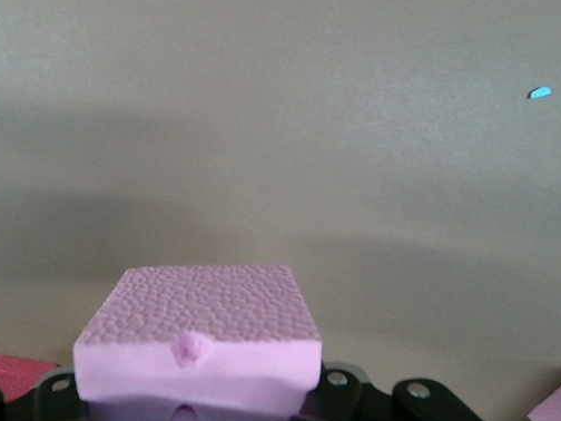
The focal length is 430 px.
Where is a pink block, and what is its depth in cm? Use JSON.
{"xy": [224, 336], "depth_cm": 10.6}
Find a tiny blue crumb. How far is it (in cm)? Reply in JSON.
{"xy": [544, 91], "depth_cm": 29.8}
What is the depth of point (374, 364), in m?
0.330
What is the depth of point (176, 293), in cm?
13.5
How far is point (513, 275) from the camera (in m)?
0.317
